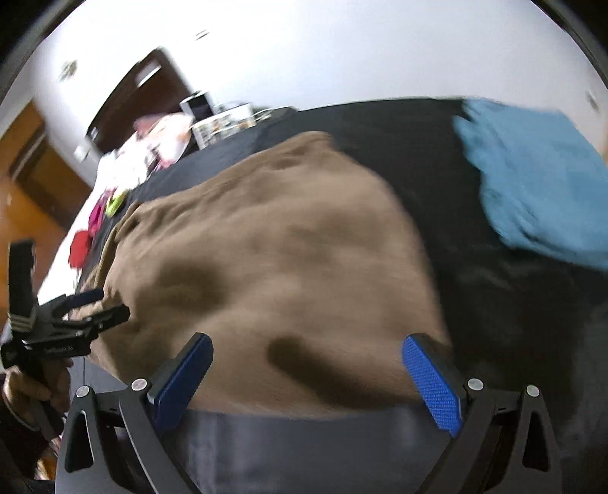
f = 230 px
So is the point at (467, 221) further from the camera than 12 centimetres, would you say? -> yes
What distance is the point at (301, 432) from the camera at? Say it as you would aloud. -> fifteen centimetres
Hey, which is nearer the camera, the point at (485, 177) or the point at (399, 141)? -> the point at (485, 177)
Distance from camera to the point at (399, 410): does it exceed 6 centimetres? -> yes
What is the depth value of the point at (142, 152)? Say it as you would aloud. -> one hundred ten centimetres
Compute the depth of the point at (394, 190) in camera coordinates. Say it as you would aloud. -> twenty-four centimetres
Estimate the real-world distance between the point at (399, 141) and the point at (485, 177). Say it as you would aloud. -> thirteen centimetres
